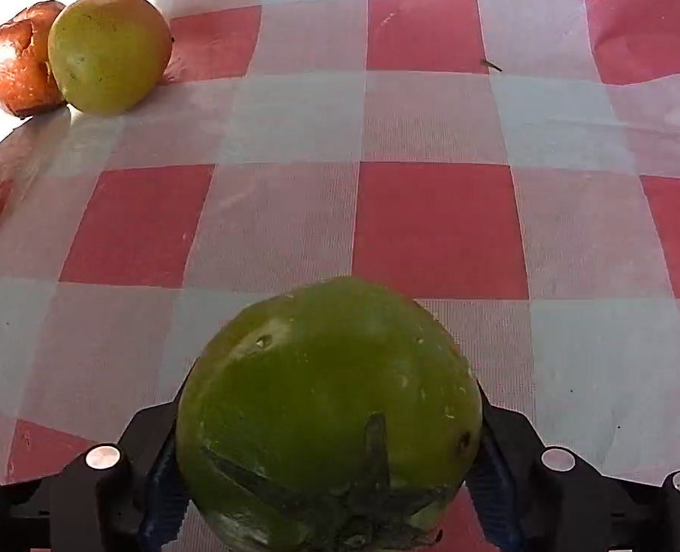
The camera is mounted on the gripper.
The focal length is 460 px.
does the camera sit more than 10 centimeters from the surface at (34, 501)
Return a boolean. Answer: false
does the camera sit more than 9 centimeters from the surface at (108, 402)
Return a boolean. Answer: true
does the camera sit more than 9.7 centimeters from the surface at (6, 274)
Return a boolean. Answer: true
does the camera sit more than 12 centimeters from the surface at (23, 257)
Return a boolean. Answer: true
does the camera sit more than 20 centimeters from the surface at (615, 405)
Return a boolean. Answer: false
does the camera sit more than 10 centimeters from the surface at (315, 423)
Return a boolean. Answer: false
